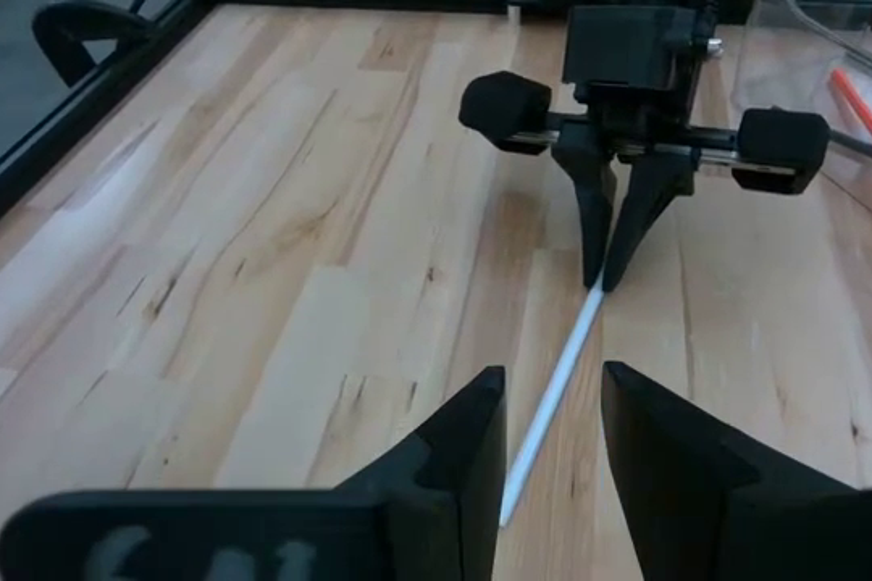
How far does the hand have to reach forward to get level with the white pencil near (588, 312), in m? -> 0.175 metres
Could you tell me how far to the left or right the white pencil near (588, 312) is from the fingers, in m? -> 0.037 metres to the right
